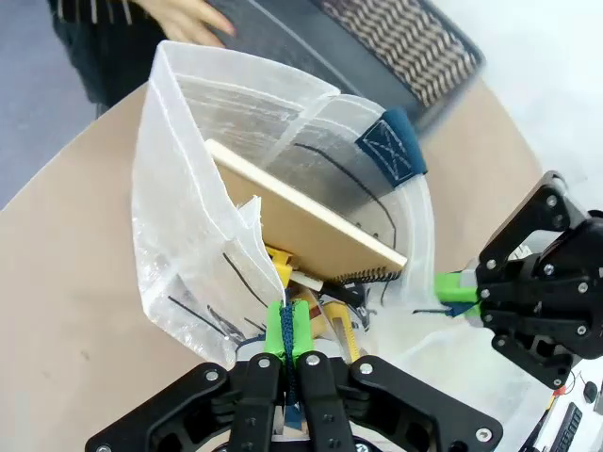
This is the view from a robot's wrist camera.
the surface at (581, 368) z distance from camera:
0.740m.
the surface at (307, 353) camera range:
0.115m.
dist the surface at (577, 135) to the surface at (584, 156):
0.099m.
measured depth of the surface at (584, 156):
0.948m.
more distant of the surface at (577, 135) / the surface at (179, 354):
The surface at (577, 135).
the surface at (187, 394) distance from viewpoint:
0.094m.
